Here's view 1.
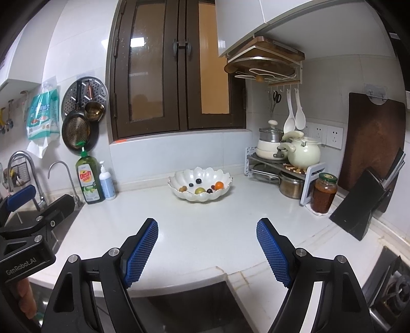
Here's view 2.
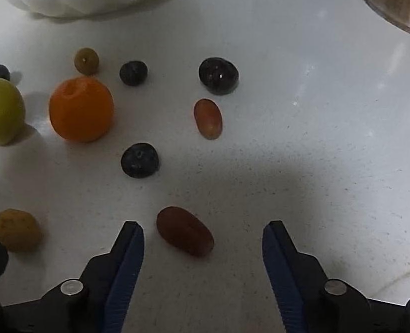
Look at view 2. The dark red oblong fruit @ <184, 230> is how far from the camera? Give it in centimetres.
15.0
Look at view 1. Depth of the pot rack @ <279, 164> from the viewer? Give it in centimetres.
67.5
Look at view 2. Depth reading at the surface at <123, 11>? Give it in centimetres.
31.5
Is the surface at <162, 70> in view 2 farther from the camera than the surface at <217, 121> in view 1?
no
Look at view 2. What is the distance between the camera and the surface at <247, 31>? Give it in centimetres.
28.8
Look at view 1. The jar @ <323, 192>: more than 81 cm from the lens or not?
no
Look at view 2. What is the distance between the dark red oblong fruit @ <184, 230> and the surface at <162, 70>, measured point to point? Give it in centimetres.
15.0
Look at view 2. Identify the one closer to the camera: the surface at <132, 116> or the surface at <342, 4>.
surface at <132, 116>
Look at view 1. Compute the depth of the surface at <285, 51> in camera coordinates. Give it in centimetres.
40.9
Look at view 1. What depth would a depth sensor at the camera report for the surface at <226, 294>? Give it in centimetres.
31.0
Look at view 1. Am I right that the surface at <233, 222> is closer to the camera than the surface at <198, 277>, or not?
no
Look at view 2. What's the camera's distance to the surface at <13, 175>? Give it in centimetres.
18.3
